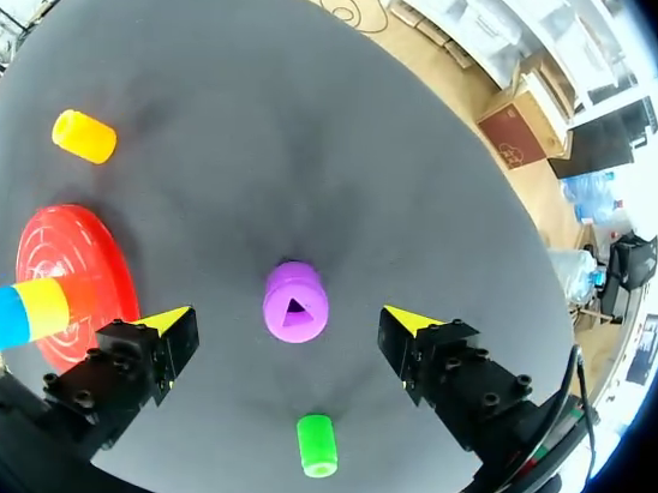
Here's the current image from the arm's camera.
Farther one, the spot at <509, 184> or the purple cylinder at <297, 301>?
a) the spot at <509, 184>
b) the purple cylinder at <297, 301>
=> a
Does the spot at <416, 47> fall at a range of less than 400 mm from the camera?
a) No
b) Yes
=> a
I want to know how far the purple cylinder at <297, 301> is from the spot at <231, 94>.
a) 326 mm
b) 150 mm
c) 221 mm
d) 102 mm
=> b
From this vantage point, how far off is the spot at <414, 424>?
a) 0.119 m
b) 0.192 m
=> b
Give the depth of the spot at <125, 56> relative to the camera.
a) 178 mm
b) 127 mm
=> b
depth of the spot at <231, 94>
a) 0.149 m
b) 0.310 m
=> a
